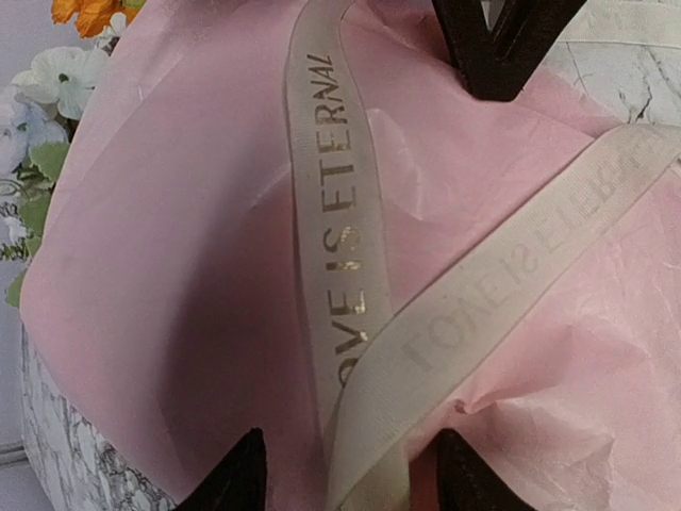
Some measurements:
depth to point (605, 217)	3.6 inches.
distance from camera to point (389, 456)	3.4 inches.
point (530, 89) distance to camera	4.3 inches.
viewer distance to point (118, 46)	4.2 inches.
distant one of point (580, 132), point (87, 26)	Point (87, 26).
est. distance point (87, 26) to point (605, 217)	12.3 inches.
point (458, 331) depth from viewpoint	3.7 inches.
